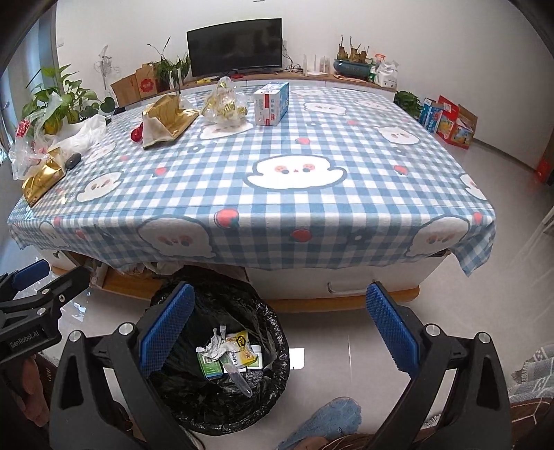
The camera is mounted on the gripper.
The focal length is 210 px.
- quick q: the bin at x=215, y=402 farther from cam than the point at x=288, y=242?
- Yes
